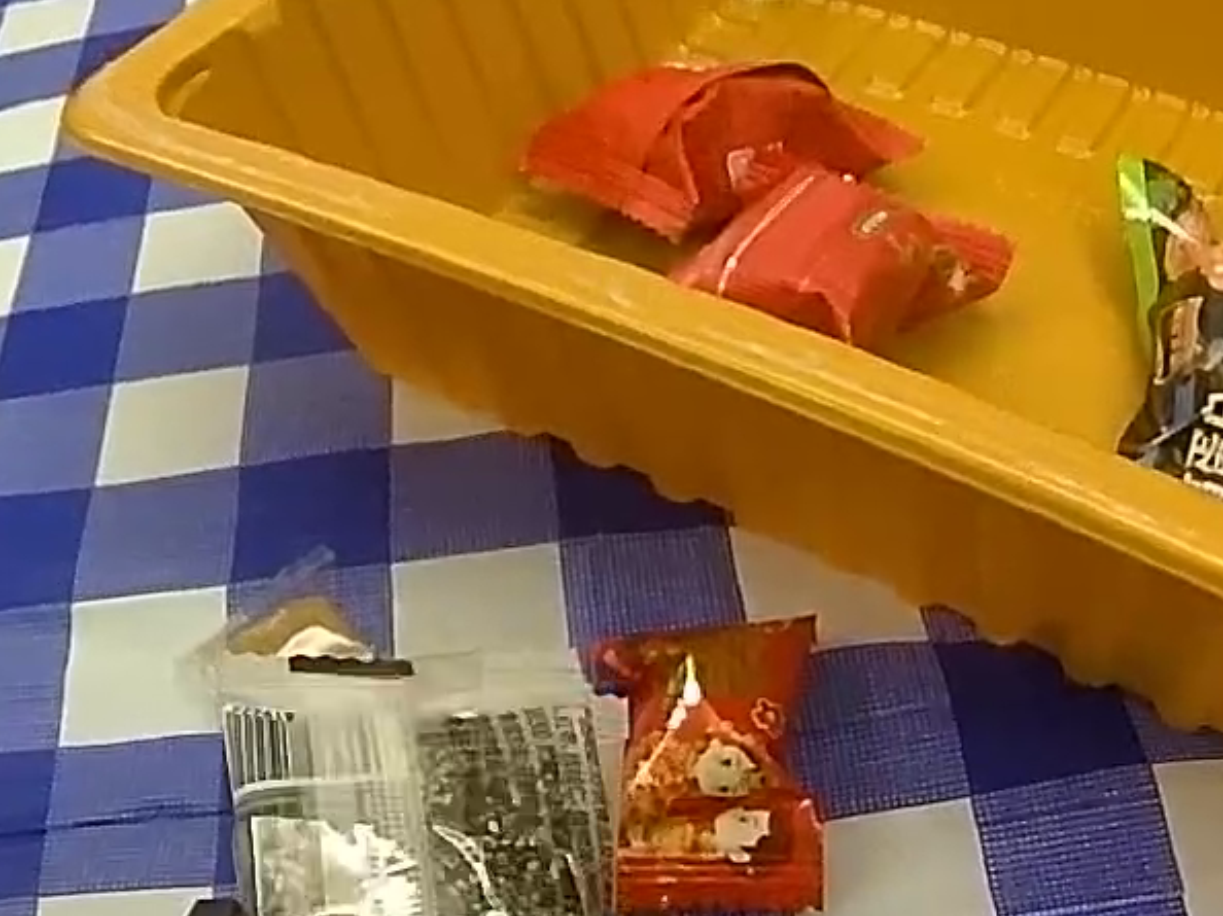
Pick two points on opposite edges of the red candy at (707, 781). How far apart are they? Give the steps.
Actual size: about 4.0 cm
Endpoints: (701, 628), (713, 908)
Size in pixels = sqrt((713 - 701)^2 + (908 - 628)^2) = 280 px
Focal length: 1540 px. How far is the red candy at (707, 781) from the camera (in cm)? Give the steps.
Distance from the camera = focal length * actual size / size in pixels = 1540 * 4.0 / 280 = 22.0 cm
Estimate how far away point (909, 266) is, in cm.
24.0
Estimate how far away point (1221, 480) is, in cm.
21.2
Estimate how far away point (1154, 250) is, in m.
0.25
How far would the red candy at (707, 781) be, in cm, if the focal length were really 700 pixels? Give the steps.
Distance from the camera = focal length * actual size / size in pixels = 700 * 4.0 / 280 = 10.0 cm
